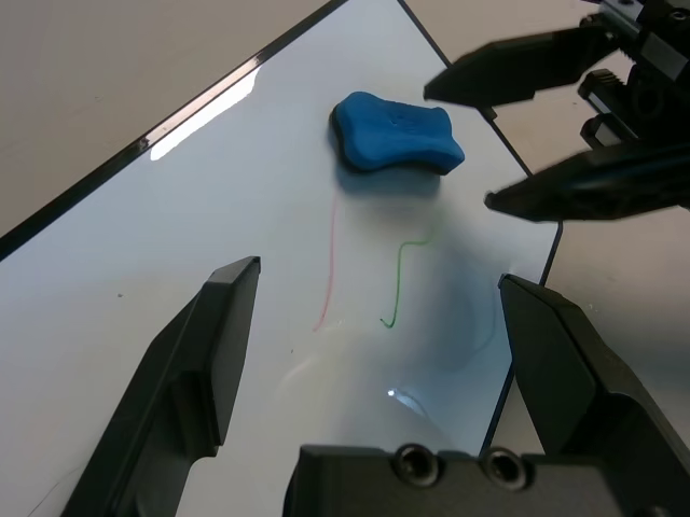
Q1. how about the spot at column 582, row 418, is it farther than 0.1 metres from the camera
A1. no

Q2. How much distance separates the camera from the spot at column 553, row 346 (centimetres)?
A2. 9 centimetres

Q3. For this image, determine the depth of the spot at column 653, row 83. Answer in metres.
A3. 0.16 metres

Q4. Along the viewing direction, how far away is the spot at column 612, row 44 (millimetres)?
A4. 178 millimetres

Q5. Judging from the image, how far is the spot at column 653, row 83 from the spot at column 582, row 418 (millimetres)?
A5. 139 millimetres

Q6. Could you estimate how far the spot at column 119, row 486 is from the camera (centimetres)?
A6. 6 centimetres

